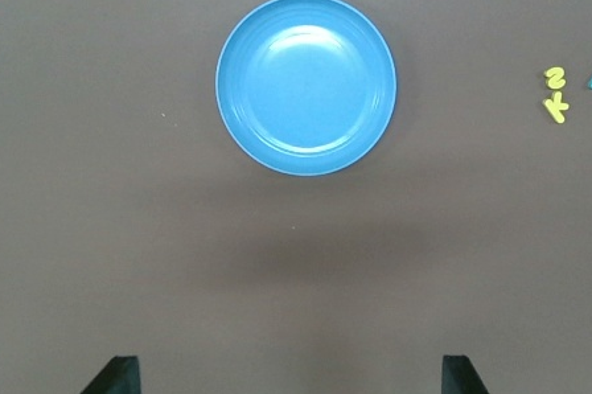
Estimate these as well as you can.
> Is the blue plate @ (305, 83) inside 100 centimeters of the manipulator's finger tips?
Yes
